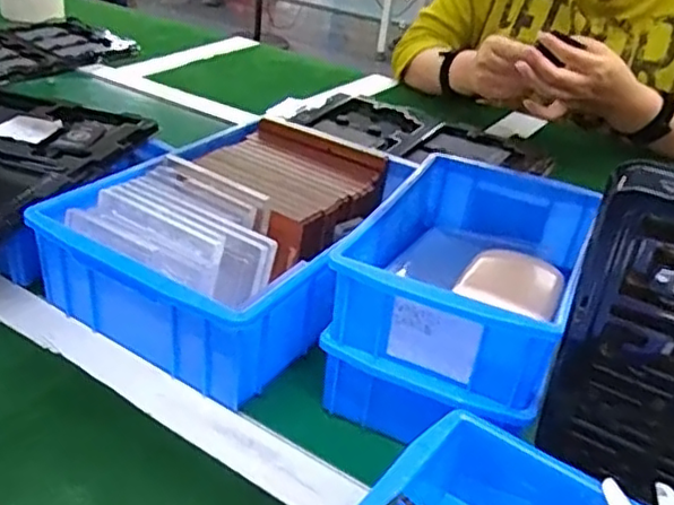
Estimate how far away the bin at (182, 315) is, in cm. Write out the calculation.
Edges: (28, 209), (309, 351)
Actual size ≈ 25.9 cm
Size in pixels = √((309 - 28)² + (351 - 209)²) = 315 px
Focal length ≈ 690 px
Depth = focal length × actual size / size in pixels = 690 × 25.9 / 315 = 56.7 cm
